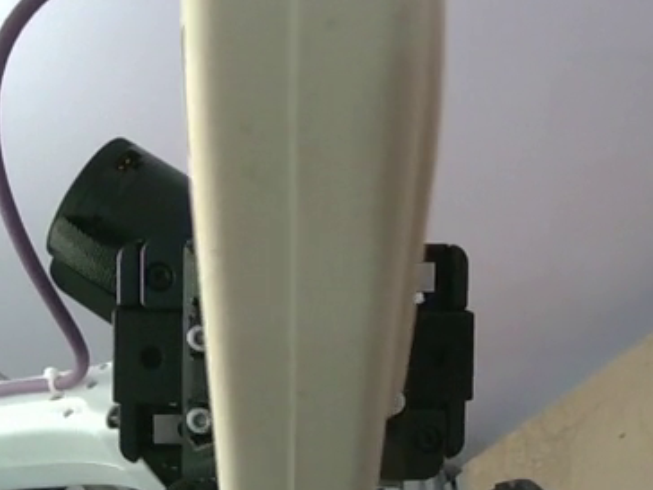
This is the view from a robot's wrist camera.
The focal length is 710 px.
(1) What's the range from the camera to the surface at 372,444? A rough figure will do. Reply in plain English.
Solution: Roughly 7 cm.
(2) Estimate the depth separation of the surface at 165,169 relative to the surface at 167,341. A rough figure will do. Reply in plain English.
Solution: 8 cm more distance.
(3) please estimate depth for the surface at 27,428
A rough figure will do. Reply in plain English.
Solution: Somewhere near 37 cm.
(4) Estimate depth: the surface at 228,449. A rough figure will do. Reply in plain English.
Solution: About 7 cm.
(5) How far does the surface at 18,183 lie from the point of view of this shot? A rough figure will do. Reply in plain English.
Solution: About 70 cm from the camera.
(6) the depth at the surface at 492,157? A rough figure will do. Reply in plain English.
Solution: I'd say 66 cm.
(7) What distance is there between the surface at 228,449 and the surface at 165,169? A rough figure will do. Reply in plain English.
Solution: I get 22 cm.
